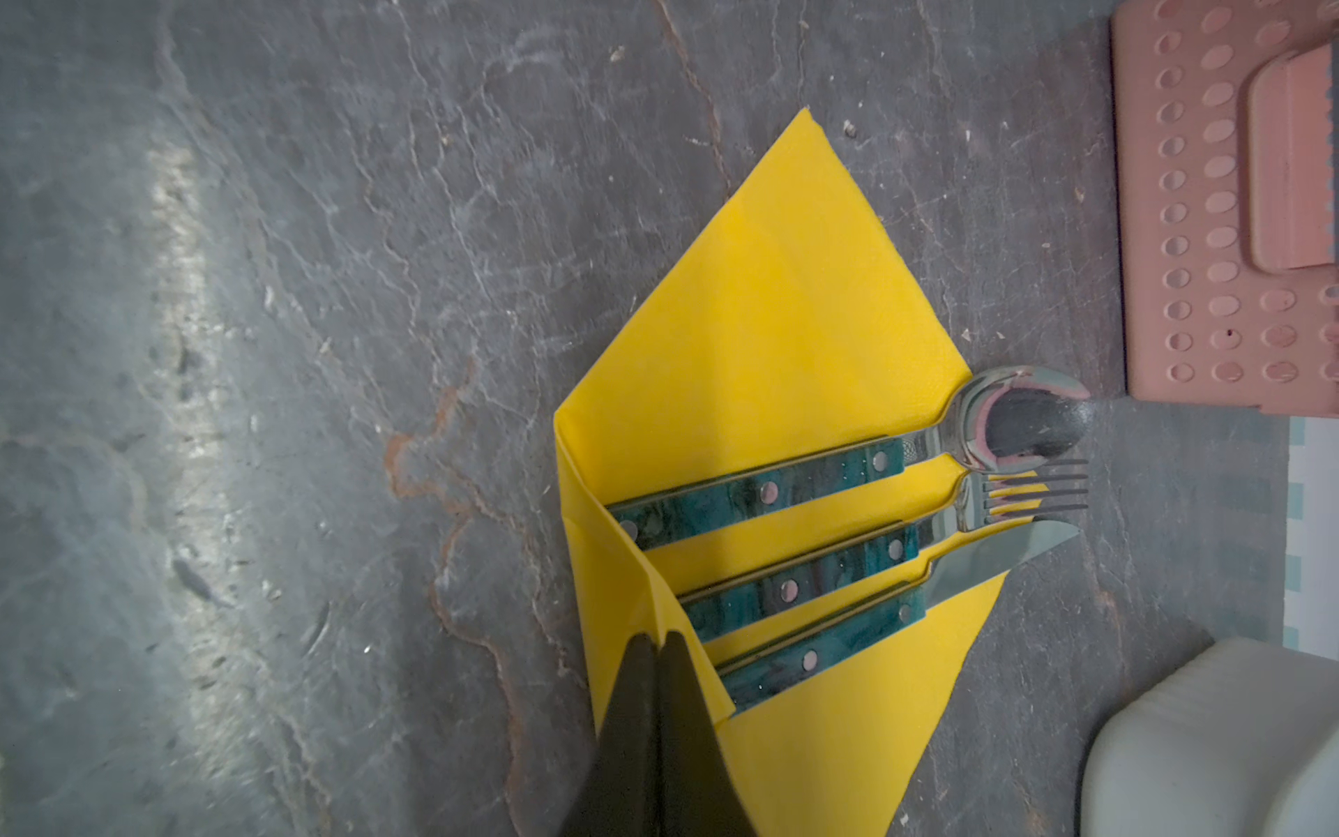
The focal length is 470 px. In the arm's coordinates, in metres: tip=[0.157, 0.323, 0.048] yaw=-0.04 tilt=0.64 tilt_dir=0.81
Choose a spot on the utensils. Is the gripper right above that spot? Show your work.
Utensils: pixel (790, 583)
Spot straight below the gripper: (596, 604)
Error right in the image ~ 0.059 m
Error up in the image ~ -0.003 m
Image right, in the arm's axes = (cos(yaw), sin(yaw)) = (cos(-0.04), sin(-0.04)) = (0.999, -0.040)
Image up, in the arm's axes = (-sin(yaw), cos(yaw)) = (0.040, 0.999)
Move = error right * image right + error up * image up = 0.059 * (0.999, -0.040) + (-0.003) * (0.040, 0.999) = (0.059, -0.005) m
Target = tip + move = (0.157, 0.323) + (0.059, -0.005) = (0.216, 0.318) m
Distance to move = sqrt(0.059**2 + (-0.005)**2) = 0.059 m
Lined up (within 0.02 m)? 0.059 >= 0.02, so no
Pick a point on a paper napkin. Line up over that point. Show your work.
Paper napkin: pixel (783, 304)
Spot straight below the gripper: (596, 604)
Error right in the image ~ 0.063 m
Error up in the image ~ 0.079 m
Image right, in the arm's axes = (cos(yaw), sin(yaw)) = (cos(-0.04), sin(-0.04)) = (0.999, -0.040)
Image up, in the arm's axes = (-sin(yaw), cos(yaw)) = (0.040, 0.999)
Move = error right * image right + error up * image up = 0.063 * (0.999, -0.040) + 0.079 * (0.040, 0.999) = (0.066, 0.076) m
Target = tip + move = (0.157, 0.323) + (0.066, 0.076) = (0.223, 0.399) m
Distance to move = sqrt(0.066**2 + 0.076**2) = 0.101 m
Already lined up (within 0.02 m)? 0.101 >= 0.02, so no
